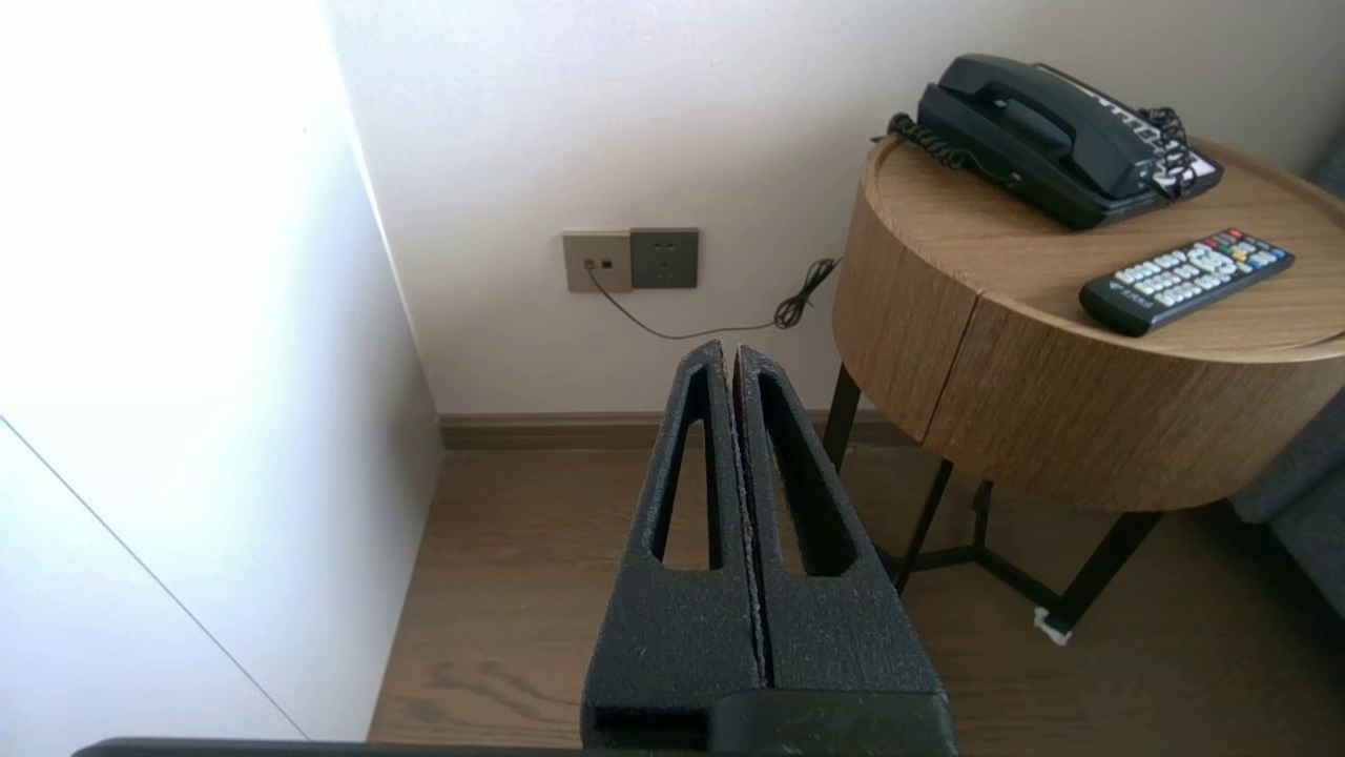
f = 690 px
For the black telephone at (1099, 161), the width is 10.3 cm.
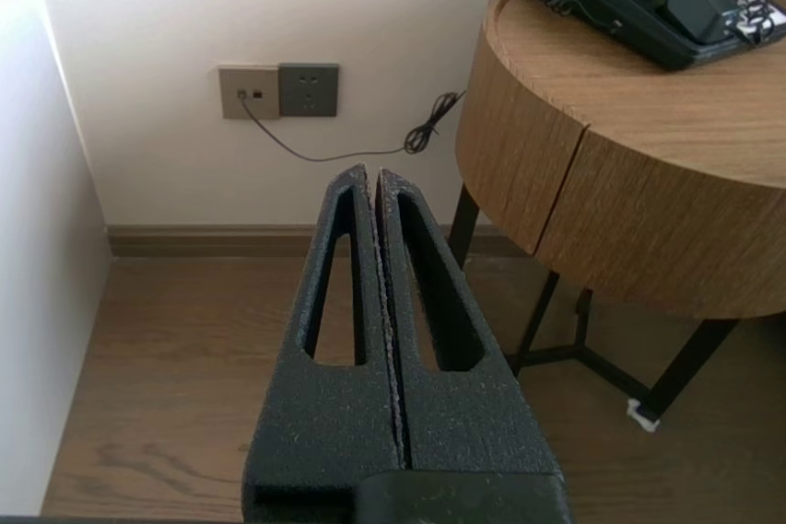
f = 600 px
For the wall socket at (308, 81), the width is 9.0 cm.
